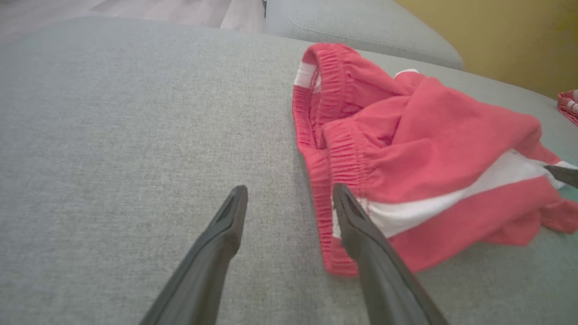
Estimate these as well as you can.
camera range to the yellow wall at (496, 36) = 581 mm
measured depth of the point at (79, 41) = 232 mm
the elastic waistband at (343, 153) depth from viewpoint = 110 mm
more distant of the point at (460, 139) / the point at (527, 64) = The point at (527, 64)
the point at (437, 90) distance from viewpoint = 118 mm
